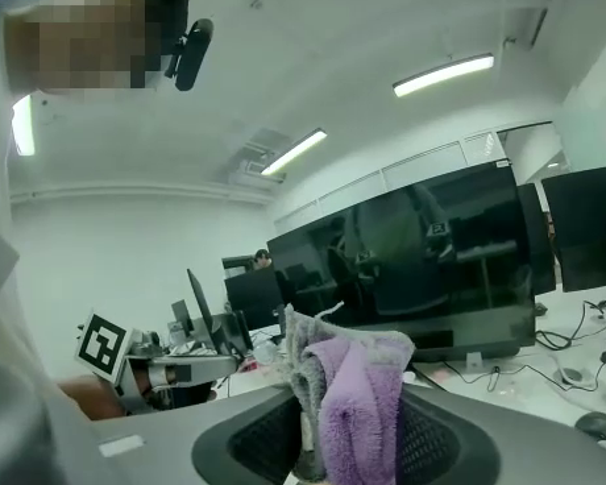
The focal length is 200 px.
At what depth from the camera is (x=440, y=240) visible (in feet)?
1.09

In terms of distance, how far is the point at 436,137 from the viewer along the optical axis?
249.4 cm

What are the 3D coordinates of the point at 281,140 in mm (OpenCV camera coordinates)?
(-441, -1886, 3669)

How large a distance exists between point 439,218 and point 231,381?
0.93 m

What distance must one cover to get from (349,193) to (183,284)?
3136mm

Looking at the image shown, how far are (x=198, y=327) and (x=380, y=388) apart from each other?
70.46 inches

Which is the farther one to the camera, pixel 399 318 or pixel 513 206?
pixel 399 318

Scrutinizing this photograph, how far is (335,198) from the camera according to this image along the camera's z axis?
11.734ft

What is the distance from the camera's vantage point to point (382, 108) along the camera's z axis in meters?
3.00

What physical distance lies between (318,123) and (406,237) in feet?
12.29

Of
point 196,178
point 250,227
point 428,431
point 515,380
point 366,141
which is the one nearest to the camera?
point 428,431

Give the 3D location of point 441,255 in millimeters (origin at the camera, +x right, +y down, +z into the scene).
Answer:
(268, 16, 329)

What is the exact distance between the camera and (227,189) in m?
3.89

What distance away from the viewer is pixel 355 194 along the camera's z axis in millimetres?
3336

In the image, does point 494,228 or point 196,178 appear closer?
point 494,228

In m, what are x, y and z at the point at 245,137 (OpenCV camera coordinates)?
(-1.006, -1.784, 3.362)

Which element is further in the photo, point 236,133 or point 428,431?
point 236,133

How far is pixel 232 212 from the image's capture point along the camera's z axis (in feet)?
13.82

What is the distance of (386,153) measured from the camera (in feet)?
9.84

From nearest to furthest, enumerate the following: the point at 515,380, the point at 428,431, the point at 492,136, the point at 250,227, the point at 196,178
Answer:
the point at 428,431 → the point at 515,380 → the point at 492,136 → the point at 196,178 → the point at 250,227

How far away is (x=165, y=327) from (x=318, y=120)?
4126 millimetres

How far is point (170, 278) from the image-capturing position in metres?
2.98

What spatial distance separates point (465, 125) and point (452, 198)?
3.24 m
